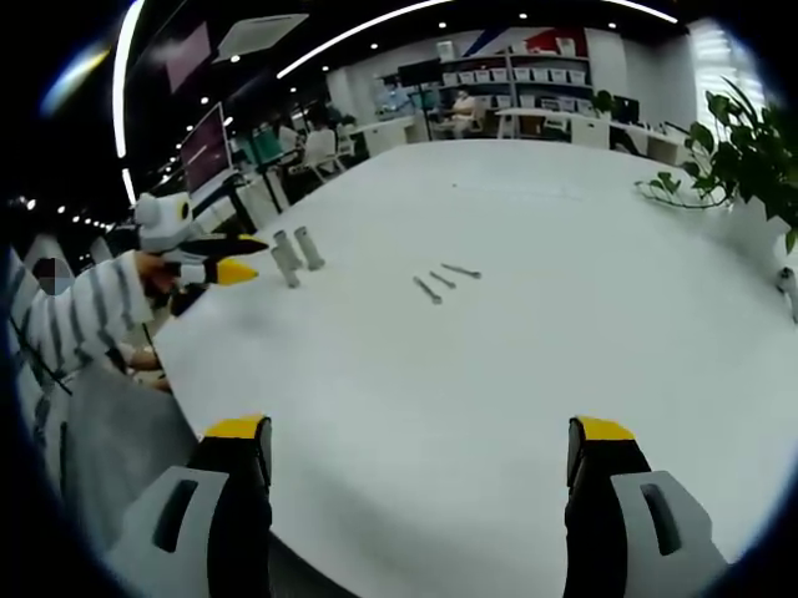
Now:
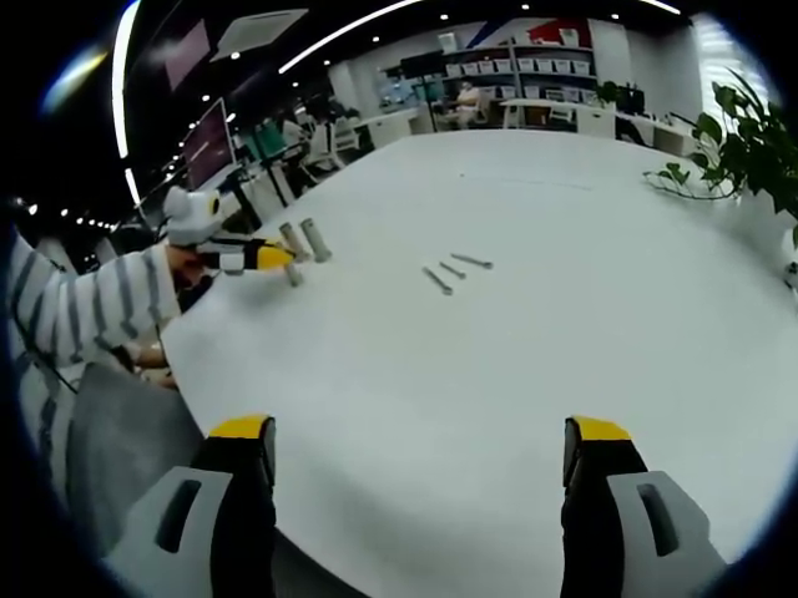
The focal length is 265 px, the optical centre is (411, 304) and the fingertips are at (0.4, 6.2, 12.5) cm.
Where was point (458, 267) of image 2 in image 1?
[447, 276]
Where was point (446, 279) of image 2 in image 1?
[436, 289]
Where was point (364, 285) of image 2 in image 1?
[356, 293]
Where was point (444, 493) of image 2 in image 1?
[438, 496]
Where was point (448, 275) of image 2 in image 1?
[438, 285]
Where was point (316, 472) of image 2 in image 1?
[311, 473]
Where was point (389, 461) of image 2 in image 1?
[383, 463]
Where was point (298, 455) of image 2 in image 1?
[294, 456]
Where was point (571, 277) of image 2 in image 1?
[561, 286]
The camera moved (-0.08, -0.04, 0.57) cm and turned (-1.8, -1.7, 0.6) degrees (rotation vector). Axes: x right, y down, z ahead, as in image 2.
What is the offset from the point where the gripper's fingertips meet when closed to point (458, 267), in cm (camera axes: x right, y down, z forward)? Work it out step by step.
Match in image 1: (447, 276)
Lens distortion: small
Without the rotation = (447, 276) rotated by (1.8, 1.7, -0.6) degrees = (455, 267)
Disparity in x = 455 − 458 = -3 px, too small to triangulate
Depth ≈ 27.8 cm
Right of the camera = (x − centre x) × depth ÷ focal length = (458 − 411) × 27.8 ÷ 265 = 4.9 cm
Down from the camera = (y − centre y) × depth ÷ focal length = (267 − 304) × 27.8 ÷ 265 = -3.9 cm
From the fingertips = (right, down, depth) − fingertips = (4.9, -3.9, 27.8) − (0.4, 6.2, 12.5) = (4.5, -10.1, 15.3) cm
Between the fingers? no
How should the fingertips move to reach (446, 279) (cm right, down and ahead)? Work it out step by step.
Match in image 1: (436, 289)
Lens distortion: small
Without the rotation = (436, 289) rotated by (1.8, 1.7, -0.6) degrees = (444, 280)
Disparity in x = 444 − 446 = -2 px, too small to triangulate
Depth ≈ 26.8 cm
Right of the camera = (x − centre x) × depth ÷ focal length = (446 − 411) × 26.8 ÷ 265 = 3.5 cm
Down from the camera = (y − centre y) × depth ÷ focal length = (279 − 304) × 26.8 ÷ 265 = -2.5 cm
From the fingertips = (right, down, depth) − fingertips = (3.5, -2.5, 26.8) − (0.4, 6.2, 12.5) = (3.1, -8.7, 14.3) cm
Between the fingers? no
